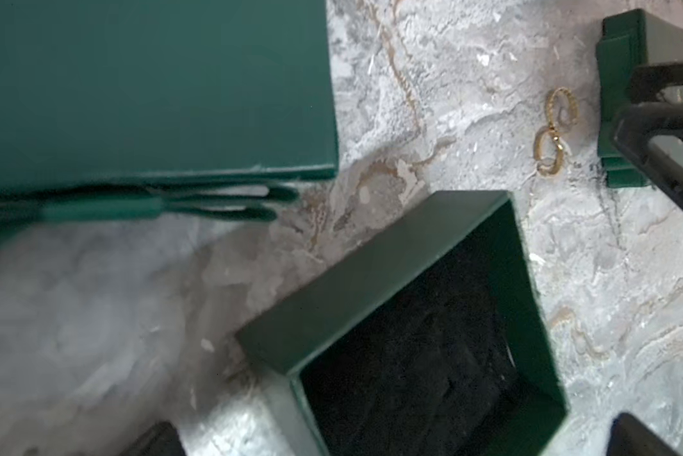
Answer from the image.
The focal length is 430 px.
left or right: which way does the small green box @ 369,363 go to reach the large green Jewelry box @ 61,37?
Left.
Vertically in the frame, which direction is the small green box @ 369,363 from the large green Jewelry box @ 61,37: down or up?
Down.
quick depth q: does the small green box @ 369,363 need to go farther from the cam or closer to the cam to get to the large green Jewelry box @ 61,37?
Closer.
